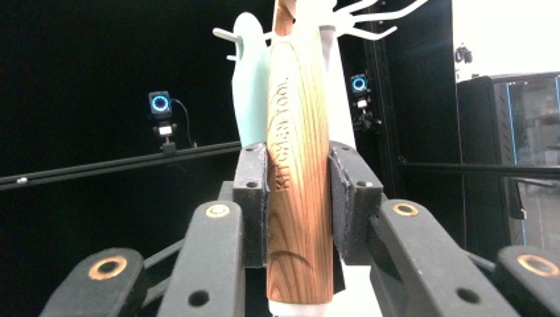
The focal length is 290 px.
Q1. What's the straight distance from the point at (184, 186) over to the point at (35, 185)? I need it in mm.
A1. 469 mm

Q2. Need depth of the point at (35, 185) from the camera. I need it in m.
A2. 0.898 m

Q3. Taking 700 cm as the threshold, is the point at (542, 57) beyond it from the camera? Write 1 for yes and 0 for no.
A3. 0

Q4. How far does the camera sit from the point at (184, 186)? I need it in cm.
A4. 116.1 cm

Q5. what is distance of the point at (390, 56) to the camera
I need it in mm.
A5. 1339 mm

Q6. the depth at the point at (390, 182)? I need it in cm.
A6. 138.4 cm

